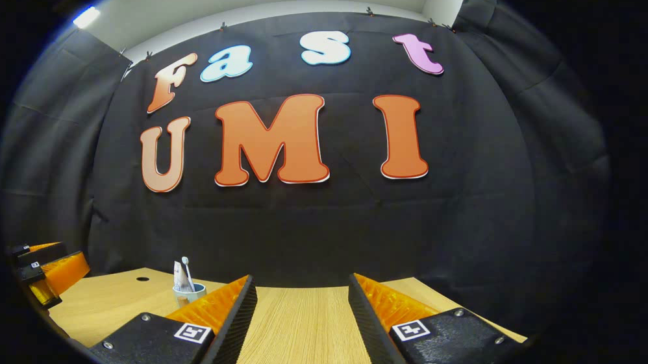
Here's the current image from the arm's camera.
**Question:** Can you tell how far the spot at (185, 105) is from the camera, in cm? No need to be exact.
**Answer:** 55 centimeters

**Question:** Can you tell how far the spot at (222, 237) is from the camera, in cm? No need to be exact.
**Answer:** 56 centimeters

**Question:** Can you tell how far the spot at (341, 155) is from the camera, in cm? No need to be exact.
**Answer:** 55 centimeters

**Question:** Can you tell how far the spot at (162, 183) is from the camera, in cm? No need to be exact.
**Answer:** 57 centimeters

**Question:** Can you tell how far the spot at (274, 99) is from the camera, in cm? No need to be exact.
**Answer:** 55 centimeters

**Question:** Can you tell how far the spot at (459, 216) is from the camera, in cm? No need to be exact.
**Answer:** 55 centimeters

